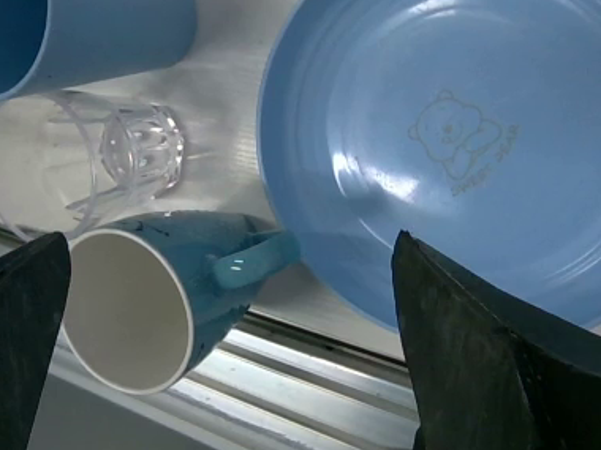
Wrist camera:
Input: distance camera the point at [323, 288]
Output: The point at [323, 288] has a depth from the camera of 35.9 cm.
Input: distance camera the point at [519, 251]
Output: The point at [519, 251] has a depth from the camera of 30.5 cm.
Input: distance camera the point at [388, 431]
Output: The point at [388, 431] has a depth from the camera of 36.1 cm.
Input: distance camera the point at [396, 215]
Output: The point at [396, 215] has a depth from the camera of 32.8 cm.
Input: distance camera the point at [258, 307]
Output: The point at [258, 307] has a depth from the camera of 38.0 cm.
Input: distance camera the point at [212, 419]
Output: The point at [212, 419] has a depth from the camera of 41.3 cm.
